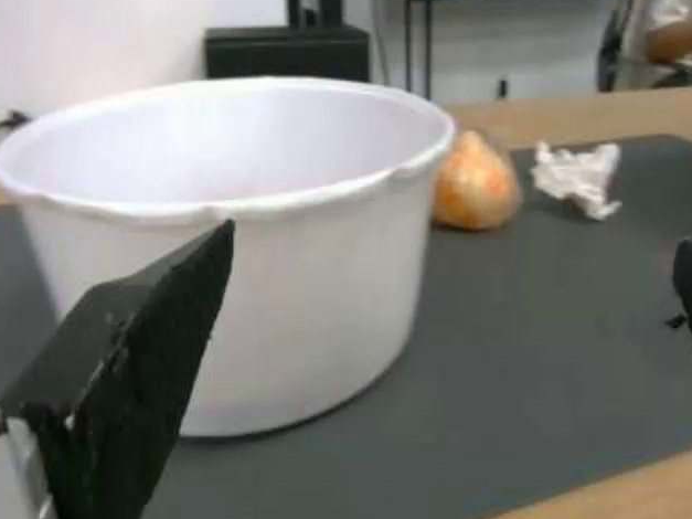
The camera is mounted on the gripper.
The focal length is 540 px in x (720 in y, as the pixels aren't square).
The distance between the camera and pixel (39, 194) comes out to 20.9cm.
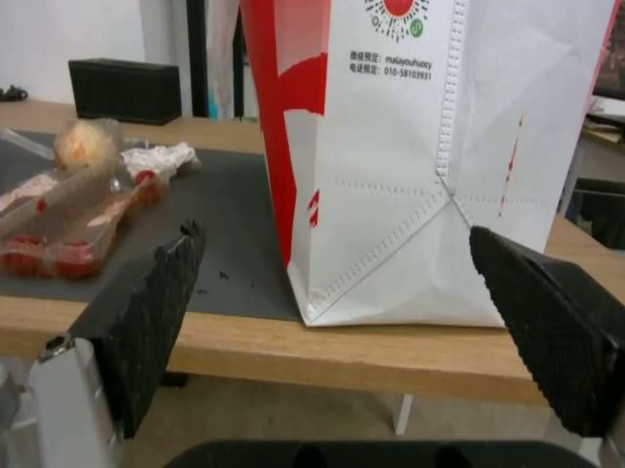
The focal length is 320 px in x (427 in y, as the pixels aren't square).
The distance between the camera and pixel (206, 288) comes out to 30.7cm.
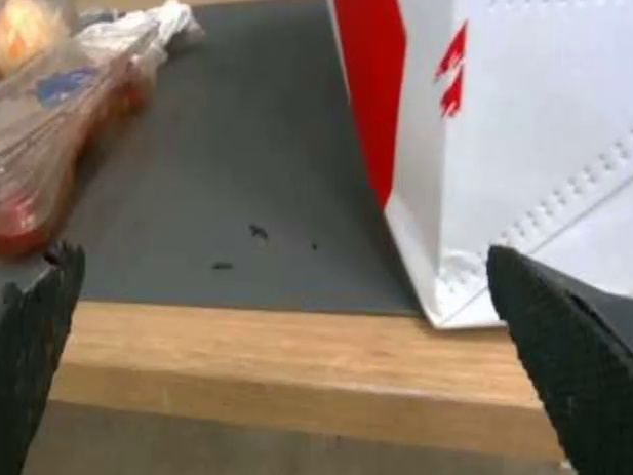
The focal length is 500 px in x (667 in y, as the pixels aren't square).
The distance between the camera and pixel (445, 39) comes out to 17.5cm.
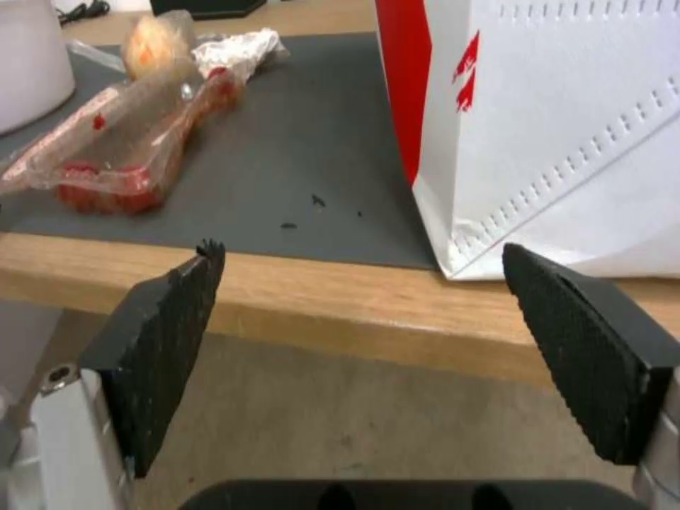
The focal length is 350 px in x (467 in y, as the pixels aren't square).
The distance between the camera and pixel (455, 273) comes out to 18.2cm.
